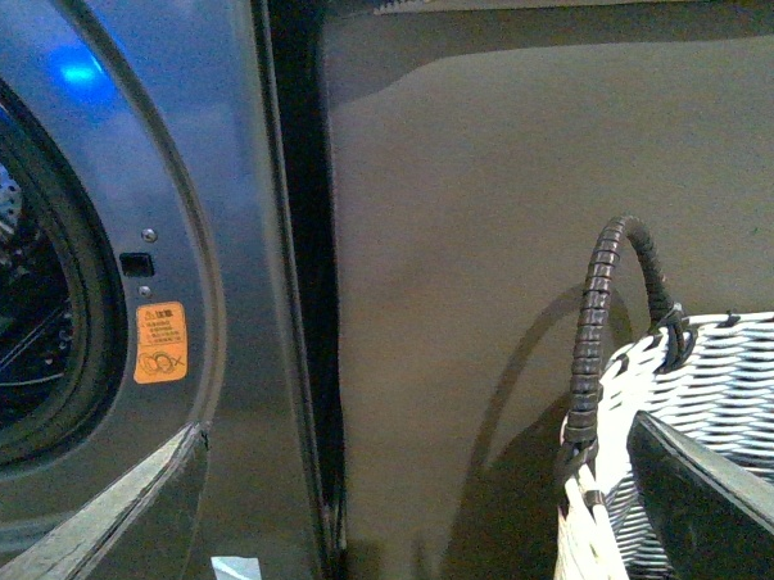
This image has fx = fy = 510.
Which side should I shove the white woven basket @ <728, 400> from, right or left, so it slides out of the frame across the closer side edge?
Left
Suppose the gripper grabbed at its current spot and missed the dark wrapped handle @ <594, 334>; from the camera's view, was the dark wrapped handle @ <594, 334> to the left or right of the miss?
Right
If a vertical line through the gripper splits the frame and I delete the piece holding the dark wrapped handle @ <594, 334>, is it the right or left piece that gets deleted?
Right
